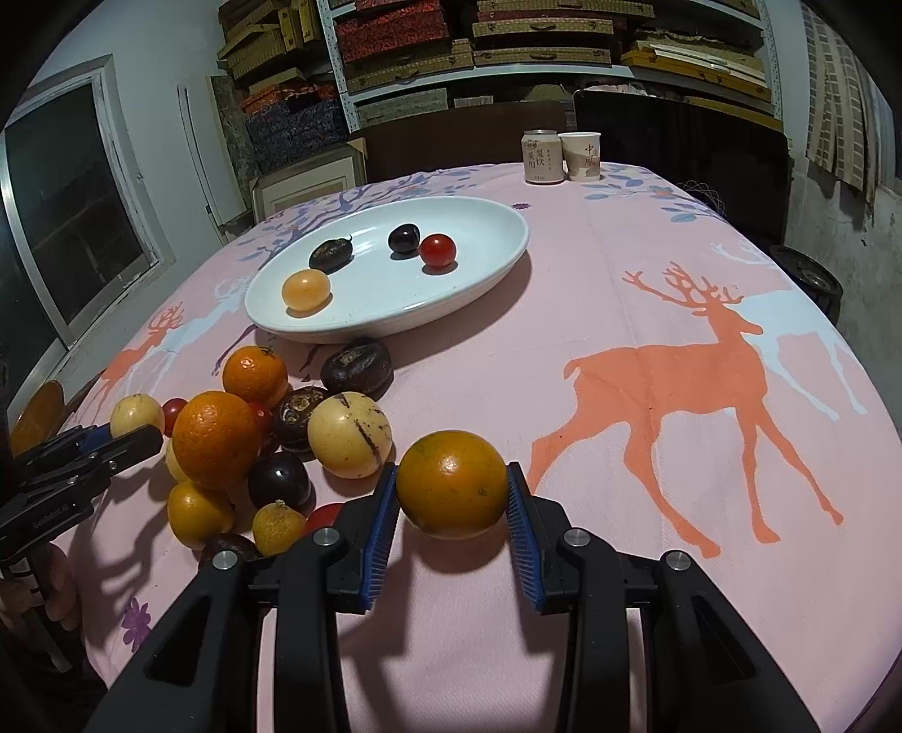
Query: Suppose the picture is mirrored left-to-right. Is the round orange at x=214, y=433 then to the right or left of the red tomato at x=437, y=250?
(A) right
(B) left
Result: A
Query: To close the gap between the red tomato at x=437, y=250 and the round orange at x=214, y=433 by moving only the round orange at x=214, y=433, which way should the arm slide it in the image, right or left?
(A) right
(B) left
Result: A
